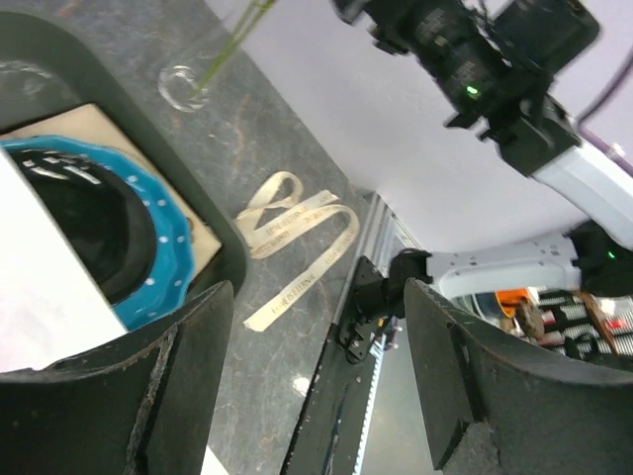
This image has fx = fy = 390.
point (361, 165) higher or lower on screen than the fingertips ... higher
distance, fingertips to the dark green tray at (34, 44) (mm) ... 420
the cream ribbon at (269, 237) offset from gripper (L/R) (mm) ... left: 76
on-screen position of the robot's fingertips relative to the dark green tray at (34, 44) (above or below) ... below
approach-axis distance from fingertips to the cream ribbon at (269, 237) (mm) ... 288
